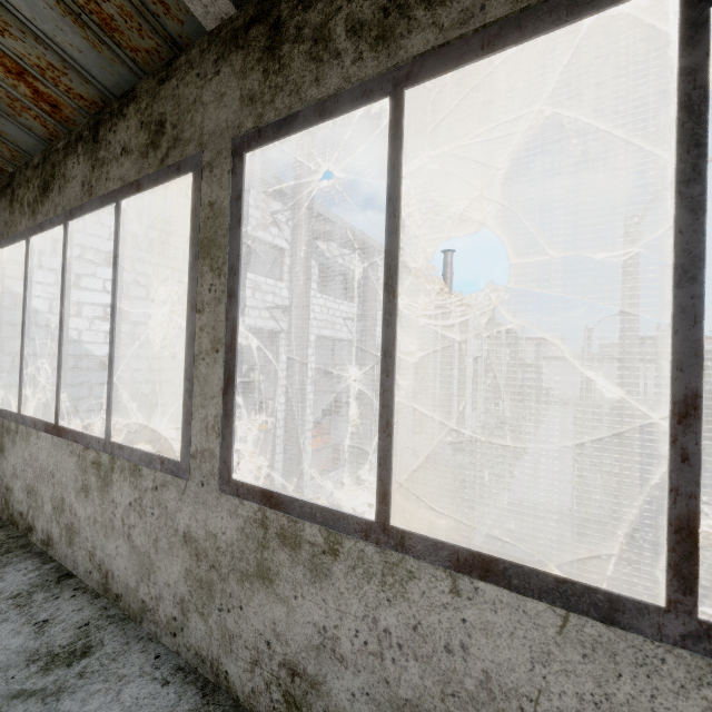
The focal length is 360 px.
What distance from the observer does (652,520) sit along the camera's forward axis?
574 inches

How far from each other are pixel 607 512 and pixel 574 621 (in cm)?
1858

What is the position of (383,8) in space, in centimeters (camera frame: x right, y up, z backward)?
(9, 115, -117)

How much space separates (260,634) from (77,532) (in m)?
1.60

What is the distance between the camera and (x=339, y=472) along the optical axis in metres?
13.9

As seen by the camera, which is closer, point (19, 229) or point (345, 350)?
point (19, 229)

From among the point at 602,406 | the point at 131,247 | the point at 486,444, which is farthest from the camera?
the point at 602,406

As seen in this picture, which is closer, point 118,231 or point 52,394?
point 118,231

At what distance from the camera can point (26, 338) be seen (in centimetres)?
281

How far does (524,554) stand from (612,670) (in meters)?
13.1

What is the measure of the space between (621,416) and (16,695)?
26.9 ft

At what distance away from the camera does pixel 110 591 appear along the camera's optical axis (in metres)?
1.98

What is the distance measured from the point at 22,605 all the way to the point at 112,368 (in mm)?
1343

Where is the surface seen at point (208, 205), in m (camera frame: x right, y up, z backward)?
(-0.67, 0.69, -1.63)

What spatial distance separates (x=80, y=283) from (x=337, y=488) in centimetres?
1065

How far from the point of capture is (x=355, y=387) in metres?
14.9

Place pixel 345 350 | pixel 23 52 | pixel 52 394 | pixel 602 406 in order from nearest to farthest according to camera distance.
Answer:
1. pixel 23 52
2. pixel 52 394
3. pixel 345 350
4. pixel 602 406

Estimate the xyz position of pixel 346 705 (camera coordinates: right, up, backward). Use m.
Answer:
(-0.03, -1.15, -1.17)

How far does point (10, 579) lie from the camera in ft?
7.03

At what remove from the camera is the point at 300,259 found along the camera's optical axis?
9.90 metres

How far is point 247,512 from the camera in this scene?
56.5 inches

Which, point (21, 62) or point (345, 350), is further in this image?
point (345, 350)

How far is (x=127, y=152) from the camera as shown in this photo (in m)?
2.03
